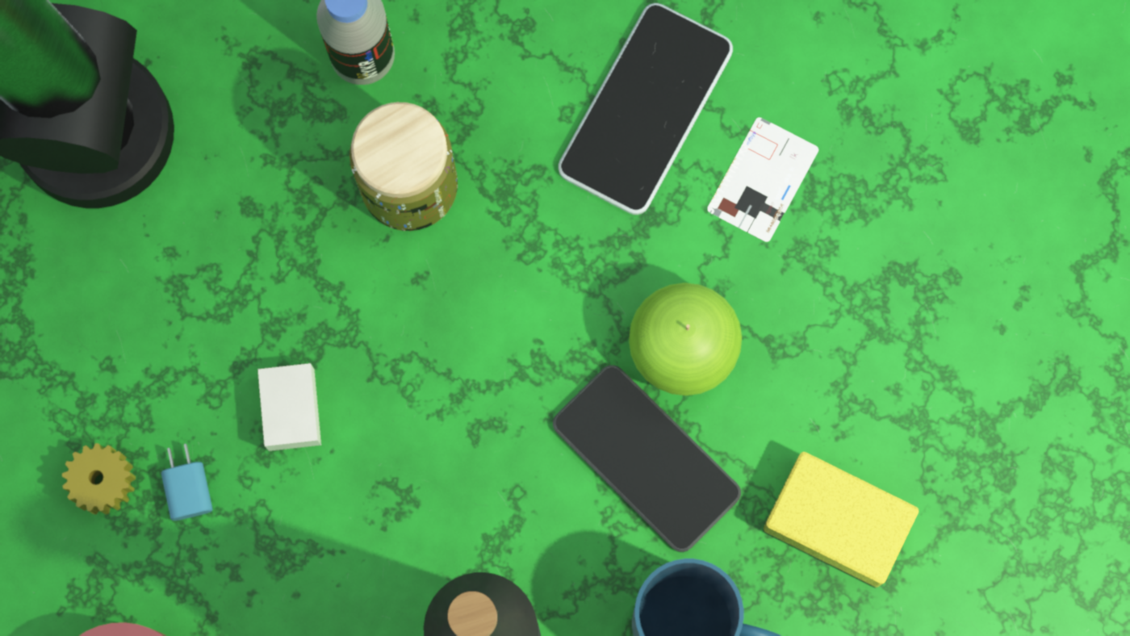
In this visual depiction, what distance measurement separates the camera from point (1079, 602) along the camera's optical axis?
175.2 centimetres

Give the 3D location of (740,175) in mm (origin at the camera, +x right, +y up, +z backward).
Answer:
(136, 110, -1820)

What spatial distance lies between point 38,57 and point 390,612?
487 millimetres

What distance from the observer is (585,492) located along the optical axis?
1.77 metres

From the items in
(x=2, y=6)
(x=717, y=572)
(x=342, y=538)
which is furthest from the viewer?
(x=342, y=538)

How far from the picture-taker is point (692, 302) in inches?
67.97

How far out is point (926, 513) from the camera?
5.797 ft

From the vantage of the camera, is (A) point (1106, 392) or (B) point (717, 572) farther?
(A) point (1106, 392)

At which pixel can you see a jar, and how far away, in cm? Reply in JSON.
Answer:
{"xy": [403, 166], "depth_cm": 171.1}

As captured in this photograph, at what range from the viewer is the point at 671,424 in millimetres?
1774

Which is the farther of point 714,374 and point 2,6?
point 714,374

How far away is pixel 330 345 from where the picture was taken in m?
1.80

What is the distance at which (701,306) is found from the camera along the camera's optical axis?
172.5 cm

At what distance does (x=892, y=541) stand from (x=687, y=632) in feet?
0.55

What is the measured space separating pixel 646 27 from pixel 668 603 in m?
0.45

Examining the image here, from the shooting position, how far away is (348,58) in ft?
5.82

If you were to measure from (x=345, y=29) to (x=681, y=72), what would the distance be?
0.891ft

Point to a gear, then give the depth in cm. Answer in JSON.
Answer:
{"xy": [88, 473], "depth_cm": 175.7}

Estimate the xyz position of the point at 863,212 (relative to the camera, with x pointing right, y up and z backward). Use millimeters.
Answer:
(230, 81, -1814)
